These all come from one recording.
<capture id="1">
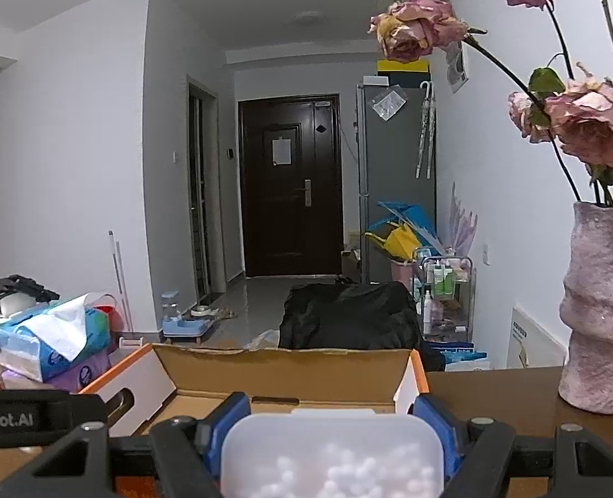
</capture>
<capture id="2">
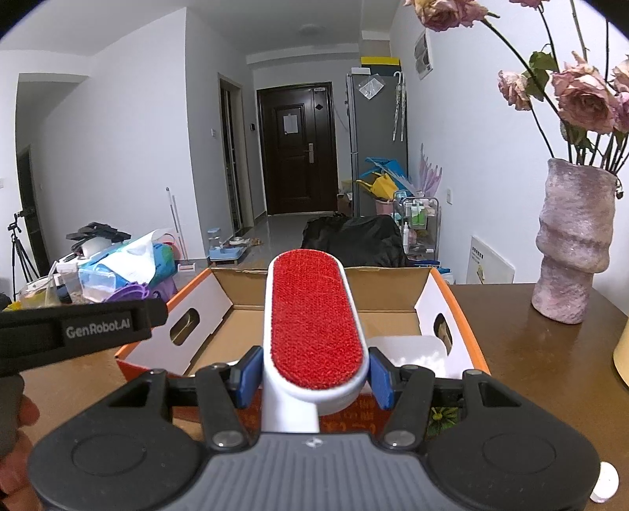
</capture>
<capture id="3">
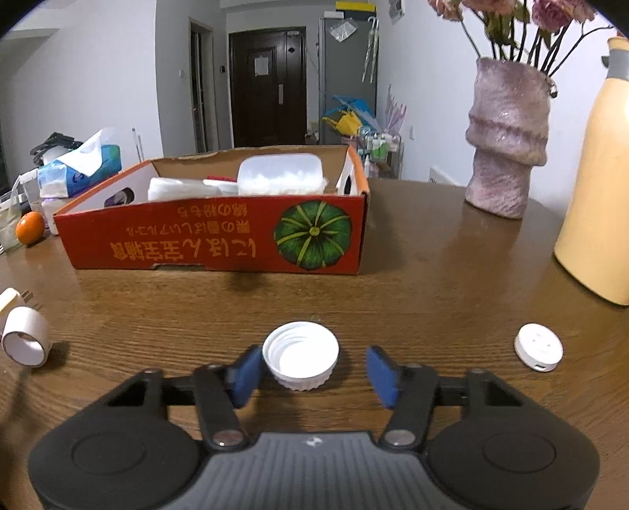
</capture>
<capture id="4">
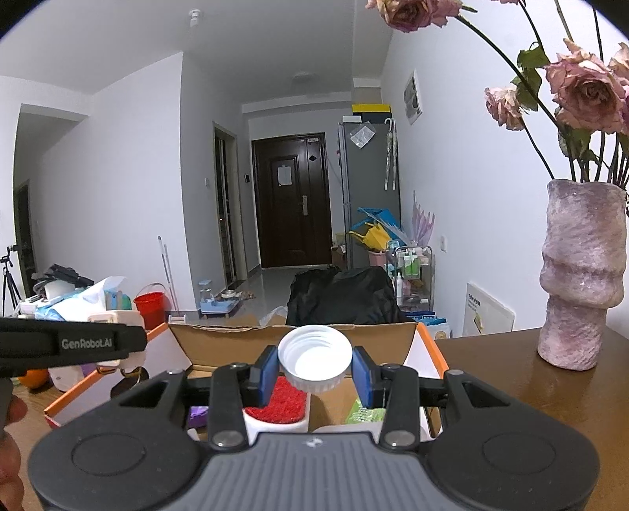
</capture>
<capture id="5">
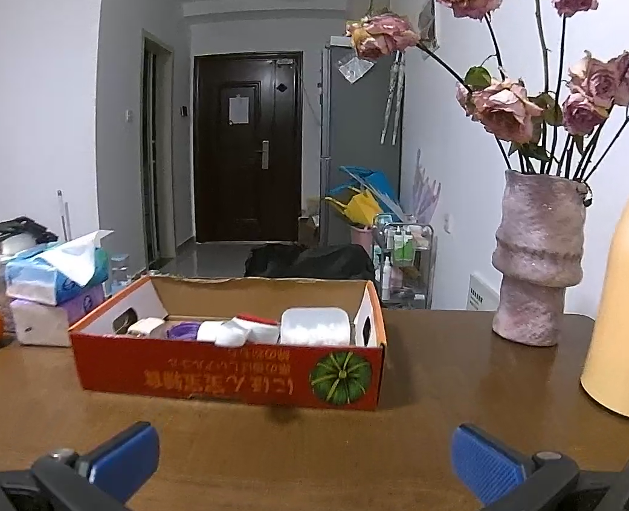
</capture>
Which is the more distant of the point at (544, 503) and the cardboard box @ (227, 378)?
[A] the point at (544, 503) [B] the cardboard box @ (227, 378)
[B]
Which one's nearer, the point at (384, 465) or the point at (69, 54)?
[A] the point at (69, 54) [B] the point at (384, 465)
[B]
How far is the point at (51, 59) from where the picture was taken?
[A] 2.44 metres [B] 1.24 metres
[A]
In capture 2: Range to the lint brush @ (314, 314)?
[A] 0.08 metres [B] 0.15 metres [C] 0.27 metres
[B]
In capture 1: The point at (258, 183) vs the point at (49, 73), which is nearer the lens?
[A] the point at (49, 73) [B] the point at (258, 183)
[A]
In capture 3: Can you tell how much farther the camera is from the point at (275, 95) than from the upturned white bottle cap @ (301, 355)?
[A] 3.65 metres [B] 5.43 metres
[A]
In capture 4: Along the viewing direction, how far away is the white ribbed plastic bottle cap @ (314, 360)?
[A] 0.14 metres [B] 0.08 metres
[A]
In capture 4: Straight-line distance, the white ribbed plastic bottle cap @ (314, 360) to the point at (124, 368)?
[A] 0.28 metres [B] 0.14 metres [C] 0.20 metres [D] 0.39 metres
[B]
